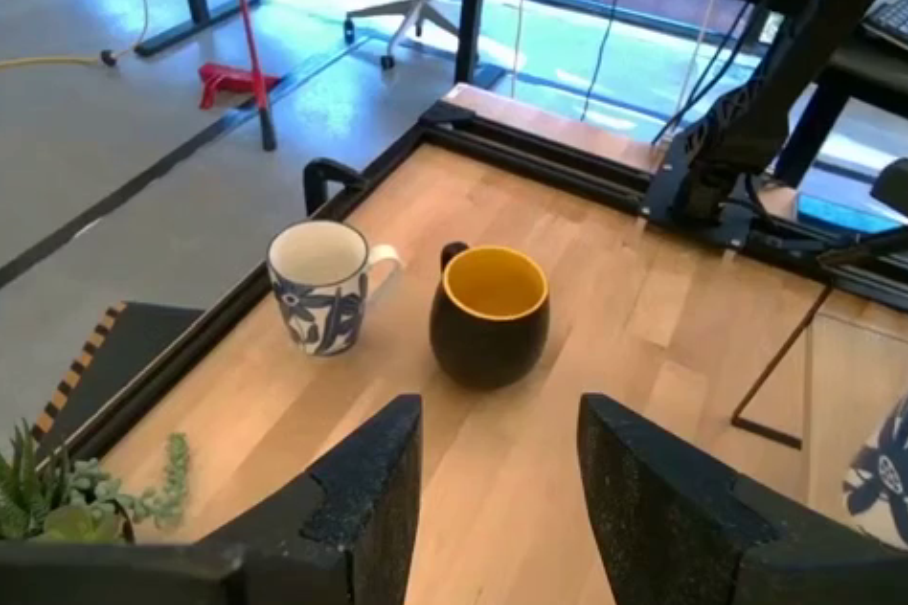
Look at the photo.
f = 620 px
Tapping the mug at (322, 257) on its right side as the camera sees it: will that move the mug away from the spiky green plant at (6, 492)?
No.

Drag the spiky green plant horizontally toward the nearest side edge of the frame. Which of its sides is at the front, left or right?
Left.

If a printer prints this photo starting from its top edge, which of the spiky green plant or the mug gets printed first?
The mug.

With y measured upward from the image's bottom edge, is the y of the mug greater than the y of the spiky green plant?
Yes.

